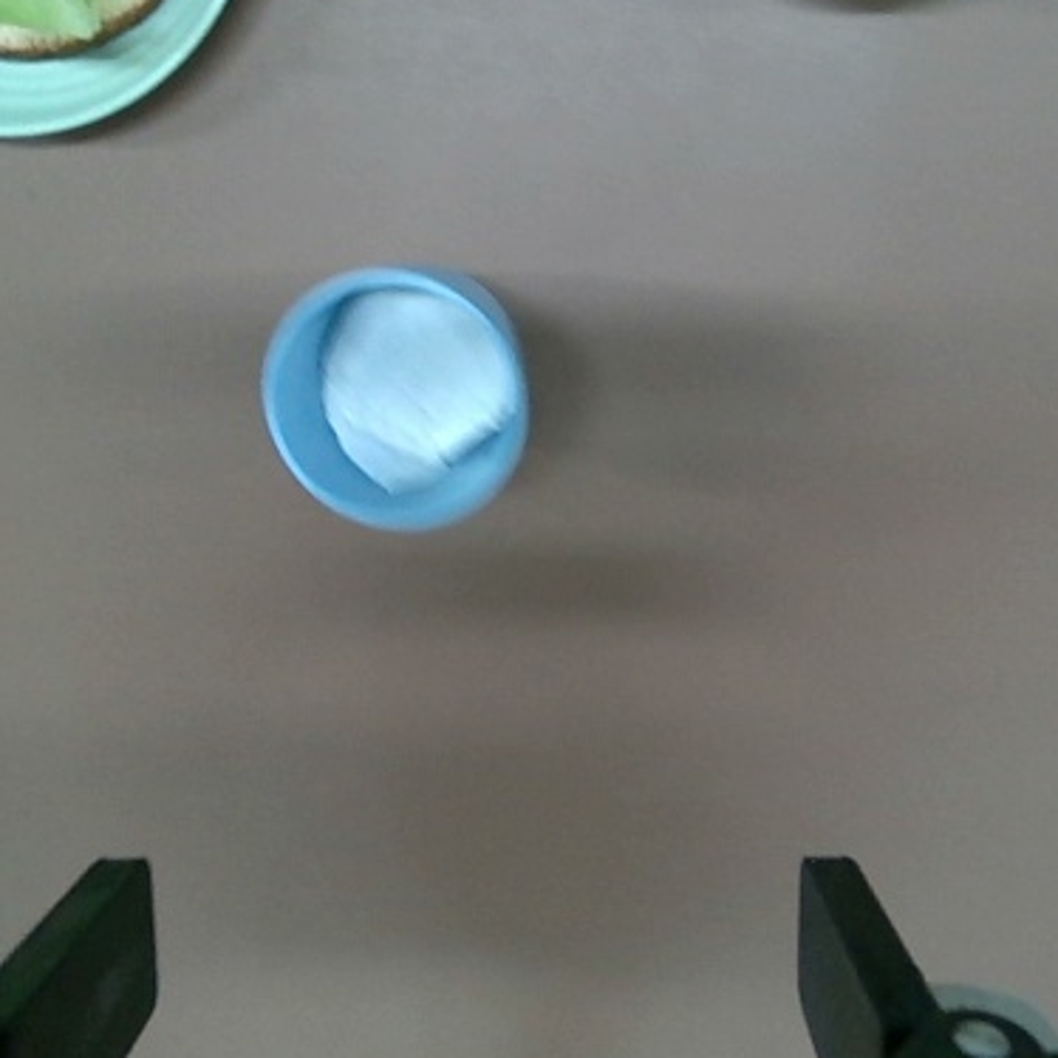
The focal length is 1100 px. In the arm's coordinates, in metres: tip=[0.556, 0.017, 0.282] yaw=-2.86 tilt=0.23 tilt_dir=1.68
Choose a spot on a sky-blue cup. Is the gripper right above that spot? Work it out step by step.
Sky-blue cup: at (304, 439)
Going straight down, the gripper lands at: (550, 395)
Offset right in the picture ≈ -0.078 m
Offset up in the picture ≈ 0.007 m, ignoring height (the point only appears below the landing spot because of the viewpoint)
Picture right, in the arm's axes = (cos(yaw), sin(yaw)) = (cos(-2.86), sin(-2.86)) = (-0.961, -0.278)
Picture up, in the arm's axes = (-sin(yaw), cos(yaw)) = (0.278, -0.961)
Move = offset right × picture right + offset up × picture up = -0.078 × (-0.961, -0.278) + 0.007 × (0.278, -0.961) = (0.077, 0.015) m
Goal = tip + move = (0.556, 0.017) + (0.077, 0.015) = (0.633, 0.032) m
Distance to move = √(0.077² + 0.015²) = 0.078 m
Lined up (within 0.02 m)? 0.078 ≥ 0.02, so no
